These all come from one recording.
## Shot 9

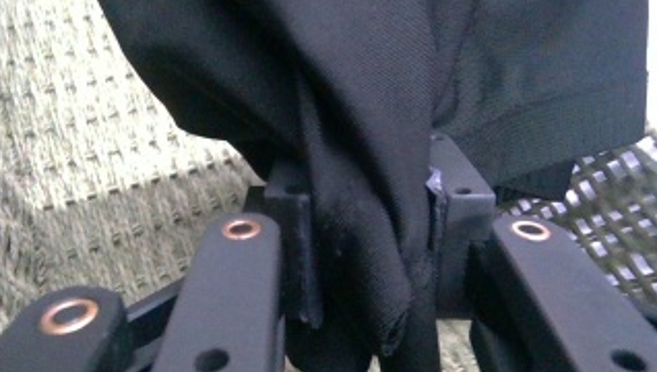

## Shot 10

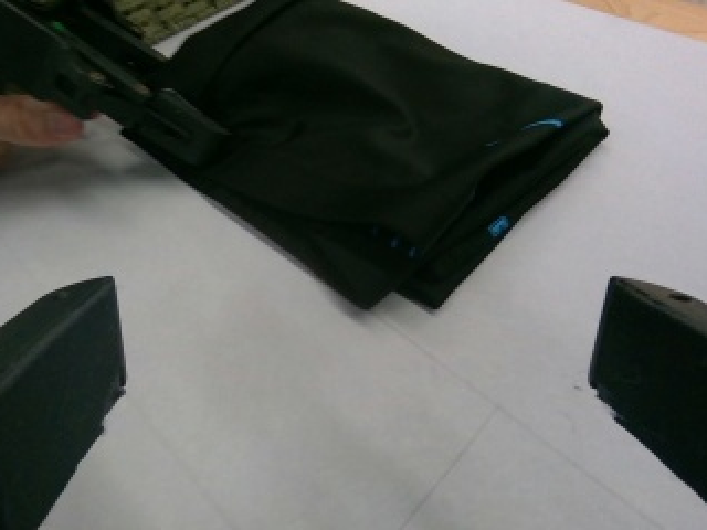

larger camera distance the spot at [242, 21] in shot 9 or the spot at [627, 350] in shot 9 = spot at [242, 21] in shot 9
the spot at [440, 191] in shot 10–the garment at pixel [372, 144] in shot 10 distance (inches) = 2
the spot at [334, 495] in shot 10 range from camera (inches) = 6
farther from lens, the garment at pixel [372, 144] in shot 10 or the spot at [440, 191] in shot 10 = garment at pixel [372, 144] in shot 10
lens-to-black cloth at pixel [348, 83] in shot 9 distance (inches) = 3
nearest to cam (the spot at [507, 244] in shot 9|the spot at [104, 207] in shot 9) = spot at [507, 244] in shot 9
